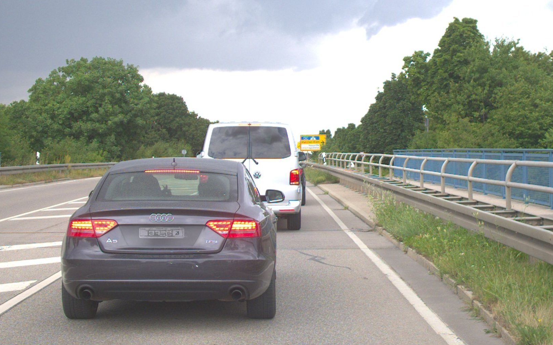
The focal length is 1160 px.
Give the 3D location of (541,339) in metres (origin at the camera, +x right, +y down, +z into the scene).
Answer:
(1.82, 1.14, 7.98)

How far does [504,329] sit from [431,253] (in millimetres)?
5619

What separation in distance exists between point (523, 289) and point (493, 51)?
142 ft

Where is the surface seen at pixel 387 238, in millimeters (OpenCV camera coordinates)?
(1816, 1076, 19005)

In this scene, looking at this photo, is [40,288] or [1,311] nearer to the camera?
[1,311]

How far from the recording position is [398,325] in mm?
9846

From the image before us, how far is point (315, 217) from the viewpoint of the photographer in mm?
24664

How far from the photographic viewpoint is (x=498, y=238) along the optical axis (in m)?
12.9

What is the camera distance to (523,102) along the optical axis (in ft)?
161

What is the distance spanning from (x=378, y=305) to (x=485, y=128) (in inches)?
1584

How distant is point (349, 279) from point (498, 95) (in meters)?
41.1

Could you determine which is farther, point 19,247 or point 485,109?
point 485,109

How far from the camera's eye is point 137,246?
9161 millimetres

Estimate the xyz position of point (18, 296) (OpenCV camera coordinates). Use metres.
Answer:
(-2.57, 1.23, 11.65)

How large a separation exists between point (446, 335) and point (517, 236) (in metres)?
2.96

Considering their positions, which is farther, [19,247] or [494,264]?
[19,247]

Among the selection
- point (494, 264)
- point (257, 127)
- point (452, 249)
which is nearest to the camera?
point (494, 264)

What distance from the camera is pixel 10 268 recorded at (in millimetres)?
14292

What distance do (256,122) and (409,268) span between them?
665cm

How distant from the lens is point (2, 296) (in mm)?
11676

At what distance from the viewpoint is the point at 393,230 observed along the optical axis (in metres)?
19.7

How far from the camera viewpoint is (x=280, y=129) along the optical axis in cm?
2037

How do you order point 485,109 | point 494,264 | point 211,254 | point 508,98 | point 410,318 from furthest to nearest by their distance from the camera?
point 485,109 > point 508,98 > point 494,264 > point 410,318 > point 211,254
